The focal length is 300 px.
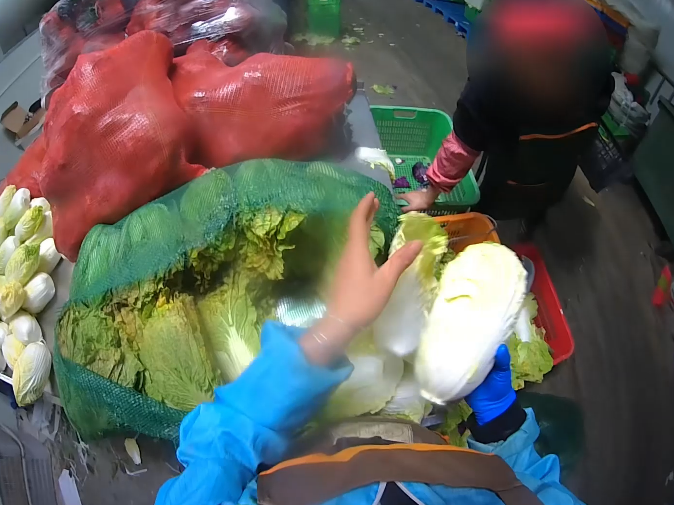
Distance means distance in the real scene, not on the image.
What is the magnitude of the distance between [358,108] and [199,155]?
541mm

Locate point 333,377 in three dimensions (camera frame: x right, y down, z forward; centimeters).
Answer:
(-0.4, 11.2, 25.2)

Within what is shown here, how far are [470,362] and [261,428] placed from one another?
21.3 cm

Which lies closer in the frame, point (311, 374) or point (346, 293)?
point (311, 374)

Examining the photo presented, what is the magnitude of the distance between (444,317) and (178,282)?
0.450 meters

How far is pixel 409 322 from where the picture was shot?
0.398m

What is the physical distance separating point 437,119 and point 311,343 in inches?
55.29

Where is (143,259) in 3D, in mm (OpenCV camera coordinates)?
(-338, 13, 444)

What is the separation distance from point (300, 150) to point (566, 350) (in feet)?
4.494

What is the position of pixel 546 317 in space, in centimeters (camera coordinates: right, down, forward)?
(105.8, 32.6, 121.8)

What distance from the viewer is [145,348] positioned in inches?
15.65

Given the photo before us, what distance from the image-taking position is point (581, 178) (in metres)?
2.022

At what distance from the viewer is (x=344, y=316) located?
277 millimetres

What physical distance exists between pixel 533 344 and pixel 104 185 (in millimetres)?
1162

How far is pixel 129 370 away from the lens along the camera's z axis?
37.8 cm

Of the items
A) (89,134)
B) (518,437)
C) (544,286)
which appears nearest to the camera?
(518,437)

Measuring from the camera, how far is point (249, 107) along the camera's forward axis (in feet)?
2.050

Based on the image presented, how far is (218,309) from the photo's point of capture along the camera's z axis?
0.511 metres

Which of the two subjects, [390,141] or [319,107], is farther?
[390,141]

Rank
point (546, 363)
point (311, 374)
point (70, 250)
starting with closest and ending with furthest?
point (311, 374), point (70, 250), point (546, 363)

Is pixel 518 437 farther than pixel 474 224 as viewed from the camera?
No

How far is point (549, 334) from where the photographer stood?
1.173 m

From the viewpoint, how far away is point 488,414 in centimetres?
31.0
